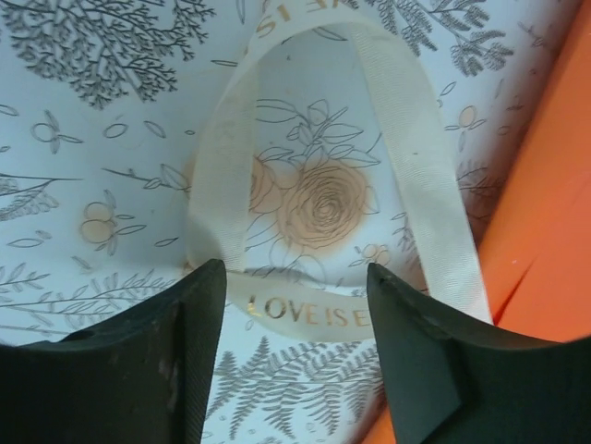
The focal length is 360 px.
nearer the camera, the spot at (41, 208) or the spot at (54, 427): the spot at (54, 427)
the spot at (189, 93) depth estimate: 12.0 centimeters
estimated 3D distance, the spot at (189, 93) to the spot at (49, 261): 7.8 centimeters
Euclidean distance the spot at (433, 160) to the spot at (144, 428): 14.9 centimeters
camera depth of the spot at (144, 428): 7.4 centimeters
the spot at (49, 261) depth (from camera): 12.9 centimeters
